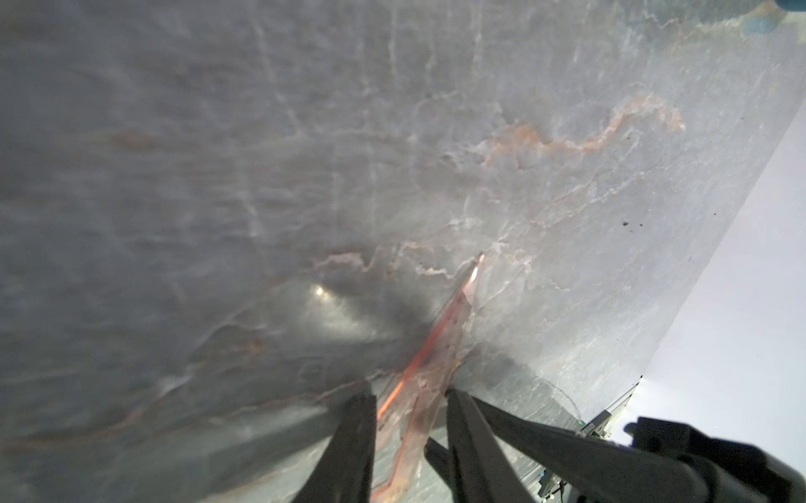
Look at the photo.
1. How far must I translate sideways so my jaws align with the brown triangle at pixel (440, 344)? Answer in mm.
Right: 14mm
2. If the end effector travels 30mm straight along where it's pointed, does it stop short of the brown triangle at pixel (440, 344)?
No
